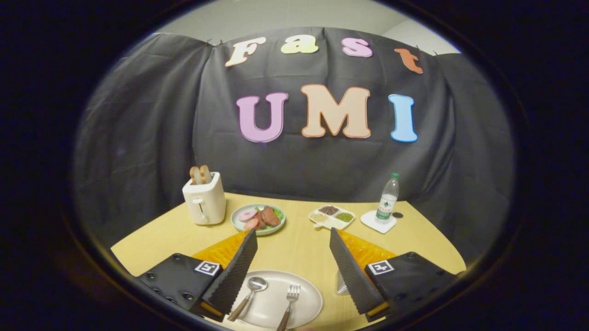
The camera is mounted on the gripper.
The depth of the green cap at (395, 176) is 0.45 metres.
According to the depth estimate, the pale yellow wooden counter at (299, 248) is 0.41 metres from the camera.
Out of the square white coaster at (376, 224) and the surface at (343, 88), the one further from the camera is the surface at (343, 88).
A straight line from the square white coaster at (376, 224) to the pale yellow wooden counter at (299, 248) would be 0.31 metres long.
